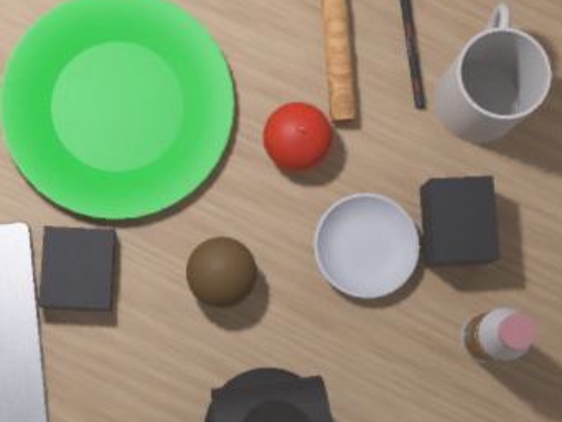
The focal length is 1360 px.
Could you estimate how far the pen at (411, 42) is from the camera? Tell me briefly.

The range from the camera to the pen at (411, 42) is 4.4 ft.

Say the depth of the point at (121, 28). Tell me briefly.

Along the camera's viewing axis, the point at (121, 28) is 4.3 ft out.

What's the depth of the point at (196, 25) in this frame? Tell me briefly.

The point at (196, 25) lies at roughly 4.3 ft from the camera.

